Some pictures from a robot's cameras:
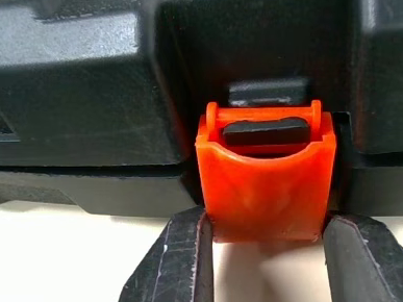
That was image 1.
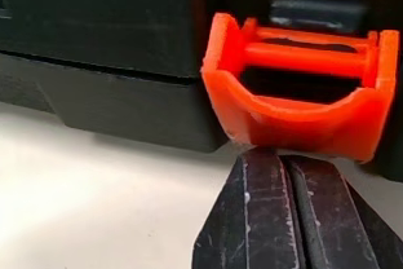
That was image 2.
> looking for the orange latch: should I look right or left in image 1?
right
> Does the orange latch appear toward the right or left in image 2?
right
